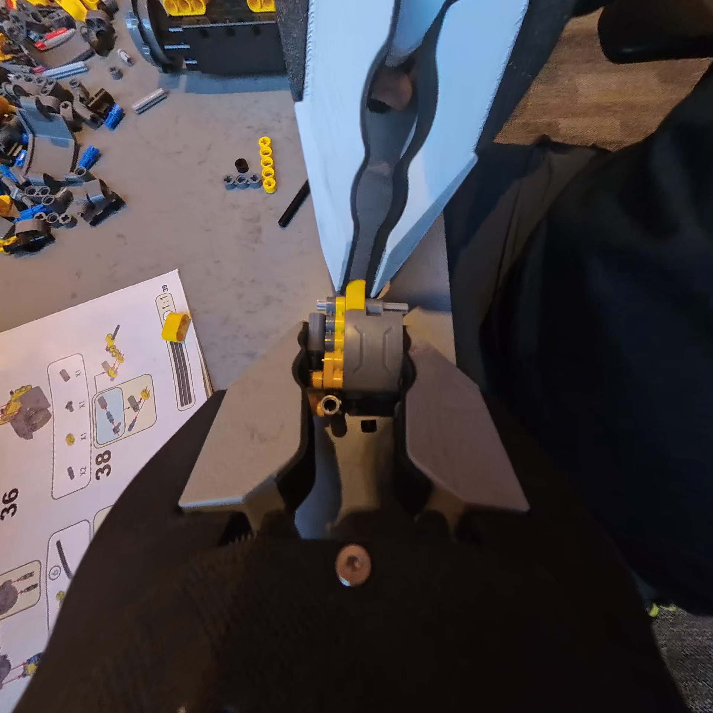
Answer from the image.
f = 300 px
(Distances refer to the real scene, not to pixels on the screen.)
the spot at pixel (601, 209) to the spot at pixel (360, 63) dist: 167 mm.
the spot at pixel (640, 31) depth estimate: 250 mm.
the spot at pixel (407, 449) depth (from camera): 74 mm.
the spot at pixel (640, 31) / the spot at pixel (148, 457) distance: 474 mm.
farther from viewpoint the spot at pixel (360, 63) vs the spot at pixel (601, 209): The spot at pixel (601, 209).
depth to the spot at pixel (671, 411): 138 mm.
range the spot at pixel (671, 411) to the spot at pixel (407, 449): 147 mm.
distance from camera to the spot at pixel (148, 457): 138 mm.
